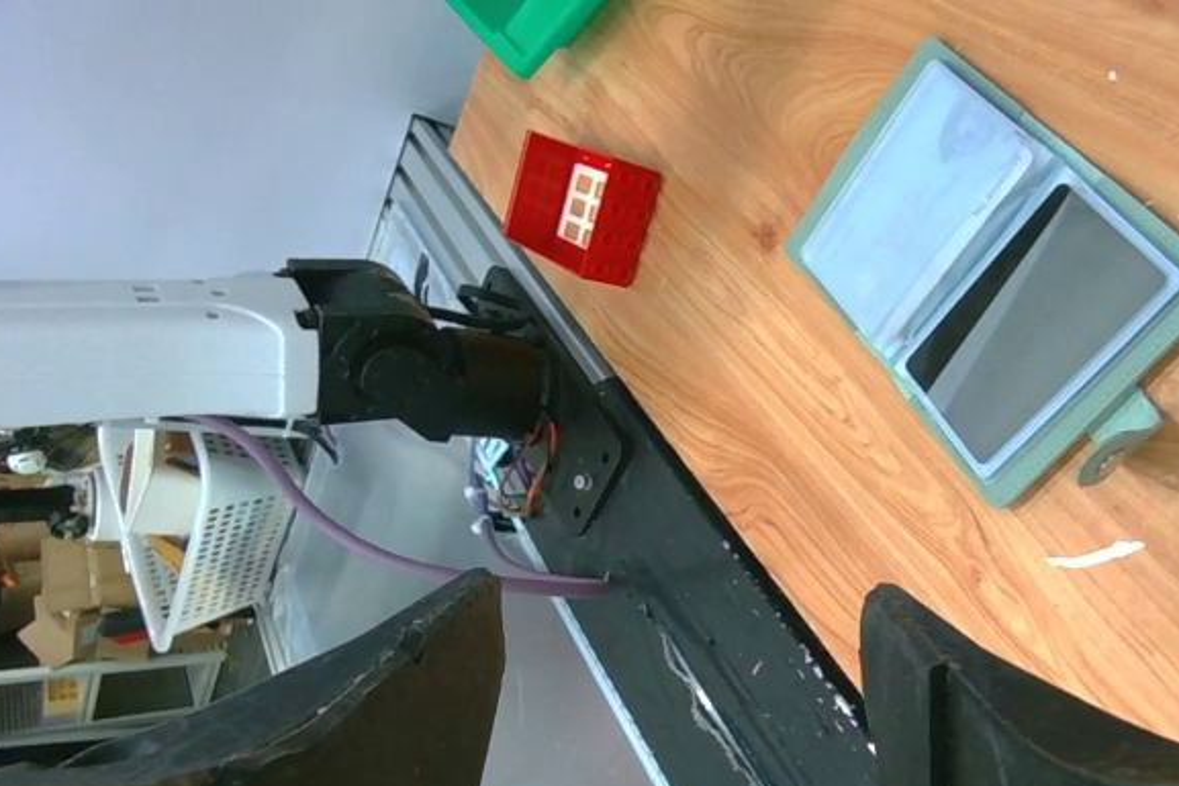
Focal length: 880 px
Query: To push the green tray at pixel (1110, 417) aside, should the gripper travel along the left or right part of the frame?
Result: right
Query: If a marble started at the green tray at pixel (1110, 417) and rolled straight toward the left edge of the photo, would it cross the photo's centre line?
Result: yes
